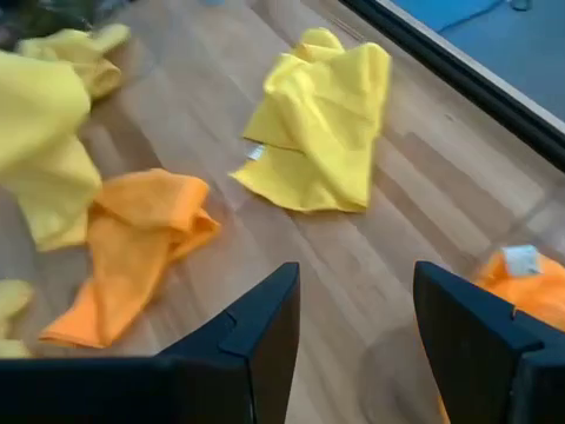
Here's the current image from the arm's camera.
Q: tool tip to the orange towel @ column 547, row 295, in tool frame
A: Shift 5 inches right, 3 inches down and 5 inches forward.
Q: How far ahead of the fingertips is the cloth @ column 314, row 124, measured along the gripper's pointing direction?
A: I'd say 13 inches.
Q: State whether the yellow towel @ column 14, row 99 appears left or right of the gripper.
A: That's left.
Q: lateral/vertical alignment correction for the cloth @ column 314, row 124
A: Adjust 1 inch left and 0 inches up.
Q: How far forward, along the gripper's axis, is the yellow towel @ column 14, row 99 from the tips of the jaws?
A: The yellow towel @ column 14, row 99: 8 inches.
